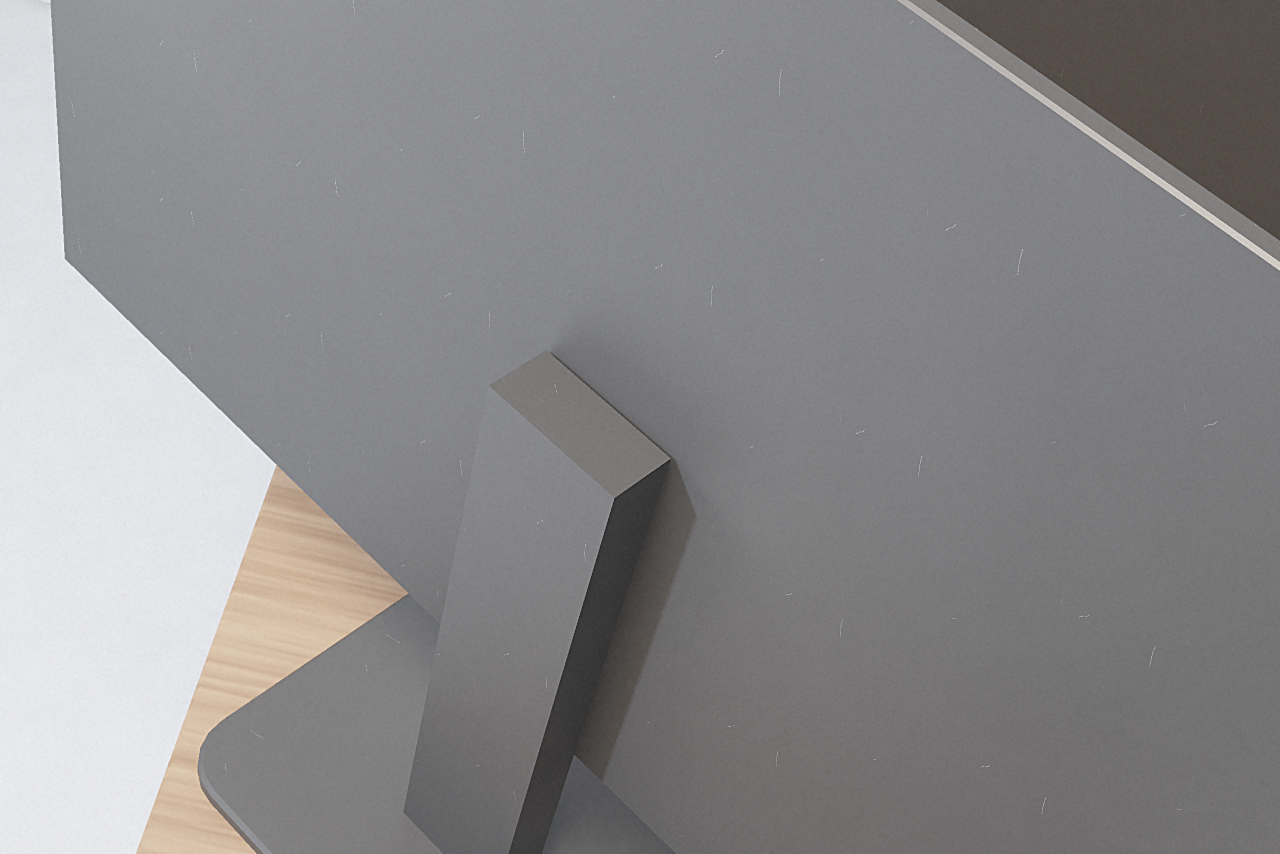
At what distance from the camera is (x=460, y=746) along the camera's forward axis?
0.699 metres

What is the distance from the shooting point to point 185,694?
1.760 m

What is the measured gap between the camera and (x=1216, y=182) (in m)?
1.024

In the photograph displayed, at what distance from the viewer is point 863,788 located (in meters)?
0.575

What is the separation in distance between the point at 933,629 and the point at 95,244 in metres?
0.430

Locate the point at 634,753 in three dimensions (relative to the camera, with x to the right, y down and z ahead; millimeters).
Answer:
(-2, 118, 664)

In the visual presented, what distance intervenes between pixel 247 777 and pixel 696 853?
0.679 feet

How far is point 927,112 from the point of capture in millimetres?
429

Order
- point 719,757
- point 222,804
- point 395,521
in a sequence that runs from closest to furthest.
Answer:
point 719,757 → point 395,521 → point 222,804

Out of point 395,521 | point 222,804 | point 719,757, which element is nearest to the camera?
point 719,757

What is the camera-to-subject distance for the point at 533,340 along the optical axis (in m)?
0.585

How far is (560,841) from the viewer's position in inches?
30.38

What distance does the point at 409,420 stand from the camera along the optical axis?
2.178ft

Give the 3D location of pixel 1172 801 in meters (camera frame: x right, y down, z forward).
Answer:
(0.139, 0.098, 0.481)

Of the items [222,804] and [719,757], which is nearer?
[719,757]

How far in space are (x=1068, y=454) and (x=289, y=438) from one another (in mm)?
378

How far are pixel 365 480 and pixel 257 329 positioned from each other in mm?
72

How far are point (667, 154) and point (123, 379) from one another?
5.241ft

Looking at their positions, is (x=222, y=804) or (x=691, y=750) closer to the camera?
(x=691, y=750)

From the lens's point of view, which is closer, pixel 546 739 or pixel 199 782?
pixel 546 739

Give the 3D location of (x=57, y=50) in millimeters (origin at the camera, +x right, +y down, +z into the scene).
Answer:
(-227, -147, 719)

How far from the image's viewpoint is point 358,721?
0.790 metres

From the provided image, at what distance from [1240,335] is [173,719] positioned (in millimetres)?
1489
